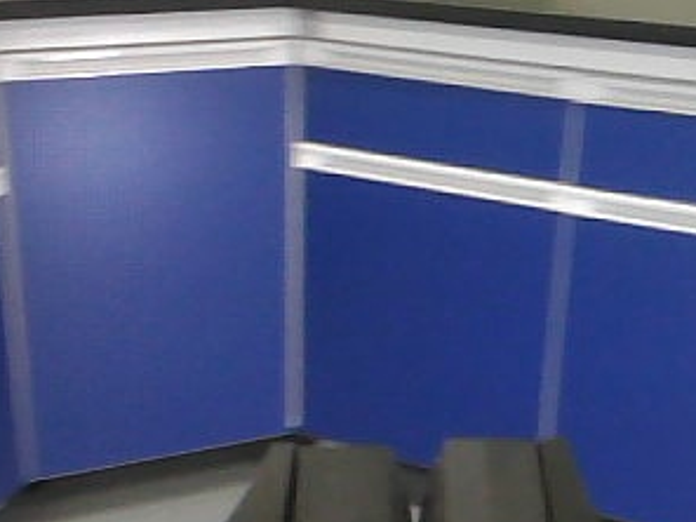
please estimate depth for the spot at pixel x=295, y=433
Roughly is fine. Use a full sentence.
The distance between the lens and the spot at pixel x=295, y=433 is 69 inches.
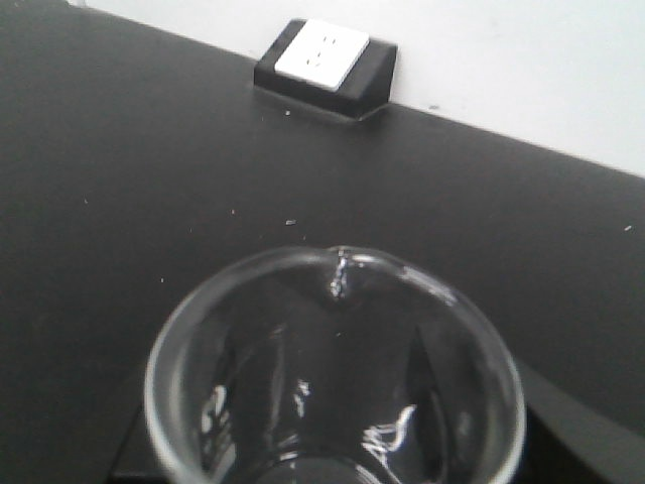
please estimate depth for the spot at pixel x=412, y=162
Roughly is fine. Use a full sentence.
The distance between the lens and the spot at pixel x=412, y=162 is 21 inches.
